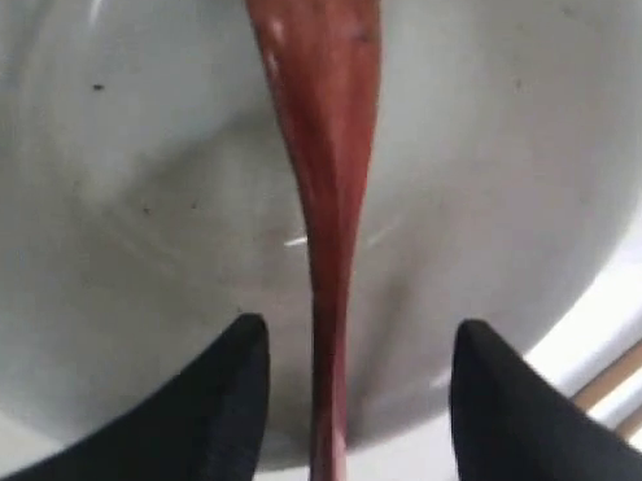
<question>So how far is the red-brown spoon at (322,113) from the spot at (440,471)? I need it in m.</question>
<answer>about 0.167 meters</answer>
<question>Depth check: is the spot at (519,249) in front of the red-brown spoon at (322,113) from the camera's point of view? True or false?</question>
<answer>false</answer>
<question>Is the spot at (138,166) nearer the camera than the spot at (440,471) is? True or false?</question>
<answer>true</answer>
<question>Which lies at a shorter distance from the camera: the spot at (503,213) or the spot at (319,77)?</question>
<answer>the spot at (319,77)</answer>
